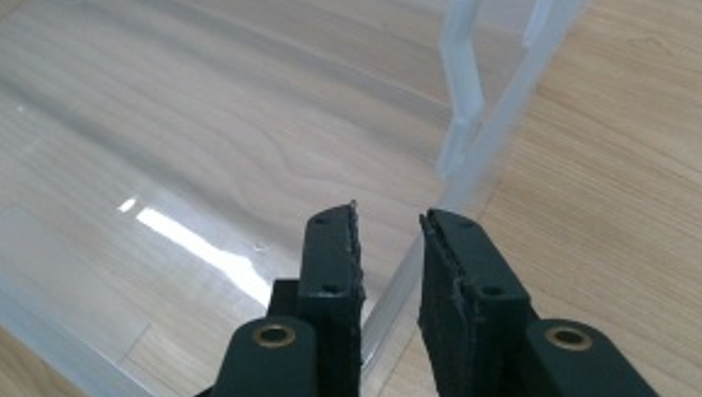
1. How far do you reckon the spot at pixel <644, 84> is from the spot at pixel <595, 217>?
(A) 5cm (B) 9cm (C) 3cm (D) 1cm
(B) 9cm
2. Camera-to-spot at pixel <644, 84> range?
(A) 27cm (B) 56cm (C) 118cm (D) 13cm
(A) 27cm
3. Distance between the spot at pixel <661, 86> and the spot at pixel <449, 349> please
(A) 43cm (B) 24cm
(B) 24cm
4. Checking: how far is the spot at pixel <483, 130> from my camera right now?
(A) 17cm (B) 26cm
(B) 26cm
